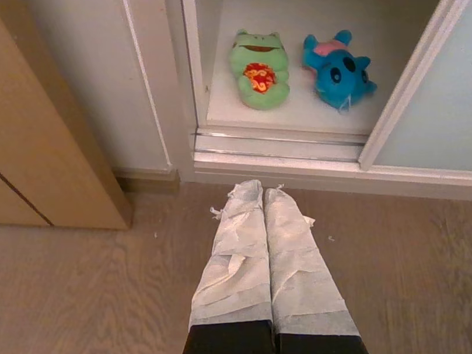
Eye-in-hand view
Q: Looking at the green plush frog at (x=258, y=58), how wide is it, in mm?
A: 114
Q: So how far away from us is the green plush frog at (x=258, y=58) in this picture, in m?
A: 0.768
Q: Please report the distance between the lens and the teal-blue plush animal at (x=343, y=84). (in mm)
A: 735
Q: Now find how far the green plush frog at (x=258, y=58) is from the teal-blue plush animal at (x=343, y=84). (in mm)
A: 178
